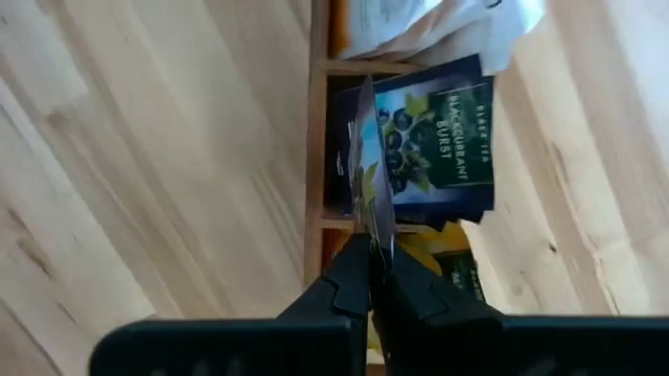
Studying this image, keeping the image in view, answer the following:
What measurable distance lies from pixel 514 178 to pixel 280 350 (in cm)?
22.0

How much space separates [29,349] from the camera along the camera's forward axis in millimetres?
242

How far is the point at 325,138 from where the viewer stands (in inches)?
6.72

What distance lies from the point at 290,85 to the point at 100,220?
0.510 feet

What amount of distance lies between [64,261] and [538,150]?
325 millimetres

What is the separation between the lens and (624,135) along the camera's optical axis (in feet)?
0.700

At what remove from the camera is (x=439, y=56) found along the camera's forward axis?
0.472 ft

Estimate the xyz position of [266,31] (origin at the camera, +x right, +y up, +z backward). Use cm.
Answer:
(-4.6, 9.4, -20.2)

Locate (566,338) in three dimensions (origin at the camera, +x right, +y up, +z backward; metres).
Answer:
(0.023, -0.016, -0.035)

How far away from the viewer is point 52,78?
0.679 ft

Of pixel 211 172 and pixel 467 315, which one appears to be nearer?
pixel 467 315

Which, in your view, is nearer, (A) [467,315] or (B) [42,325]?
(A) [467,315]

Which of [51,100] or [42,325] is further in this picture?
[42,325]

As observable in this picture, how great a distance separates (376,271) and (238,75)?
0.545 ft

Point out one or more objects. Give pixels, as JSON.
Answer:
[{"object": "dark sachet", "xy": [372, 213]}]

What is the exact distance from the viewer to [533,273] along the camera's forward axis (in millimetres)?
232

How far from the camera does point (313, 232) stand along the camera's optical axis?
0.181 metres

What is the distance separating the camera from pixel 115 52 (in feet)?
0.669
